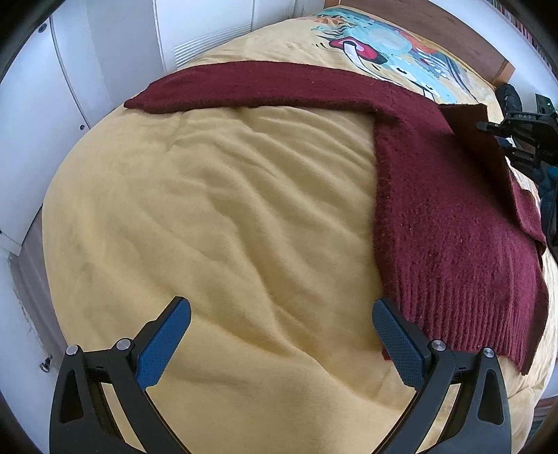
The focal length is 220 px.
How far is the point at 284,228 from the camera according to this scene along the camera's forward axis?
0.180 meters

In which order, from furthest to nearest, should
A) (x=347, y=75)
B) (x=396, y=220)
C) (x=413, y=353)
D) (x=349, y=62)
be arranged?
1. (x=349, y=62)
2. (x=347, y=75)
3. (x=396, y=220)
4. (x=413, y=353)

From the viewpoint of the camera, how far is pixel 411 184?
0.638ft

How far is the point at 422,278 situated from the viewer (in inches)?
6.45

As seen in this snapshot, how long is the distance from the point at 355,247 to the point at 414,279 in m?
0.065

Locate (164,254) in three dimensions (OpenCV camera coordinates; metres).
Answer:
(-0.099, 0.017, 0.161)

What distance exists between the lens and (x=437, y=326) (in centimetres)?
14.9

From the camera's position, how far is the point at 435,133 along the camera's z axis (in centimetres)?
24.8

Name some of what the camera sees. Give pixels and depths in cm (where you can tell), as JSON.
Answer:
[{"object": "wooden headboard", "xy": [435, 27]}, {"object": "dark red knitted sweater", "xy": [446, 217], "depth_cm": 18.9}, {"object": "yellow duvet", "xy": [243, 209], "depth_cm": 18.4}, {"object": "folded-over sleeve", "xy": [488, 147]}]

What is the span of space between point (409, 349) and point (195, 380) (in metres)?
0.144

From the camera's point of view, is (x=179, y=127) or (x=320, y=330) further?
(x=179, y=127)

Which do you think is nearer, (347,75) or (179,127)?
(179,127)

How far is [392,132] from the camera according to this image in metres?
0.224

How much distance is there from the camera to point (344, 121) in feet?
0.771

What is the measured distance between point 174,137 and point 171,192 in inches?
3.44

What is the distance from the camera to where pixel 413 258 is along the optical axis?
169mm

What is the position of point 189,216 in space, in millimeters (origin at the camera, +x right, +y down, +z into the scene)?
(-81, -15, 177)

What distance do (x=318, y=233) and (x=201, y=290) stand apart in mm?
106
